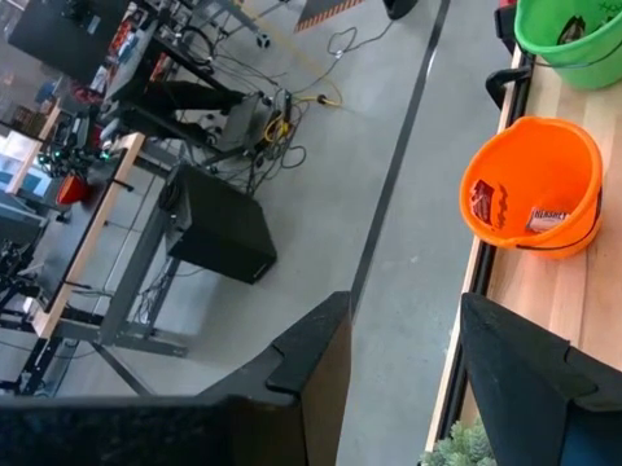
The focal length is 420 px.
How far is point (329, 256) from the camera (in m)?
2.222
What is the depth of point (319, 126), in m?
2.783
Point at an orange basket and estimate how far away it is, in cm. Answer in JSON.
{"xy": [534, 172], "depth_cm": 57.9}
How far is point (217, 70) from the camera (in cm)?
375.8
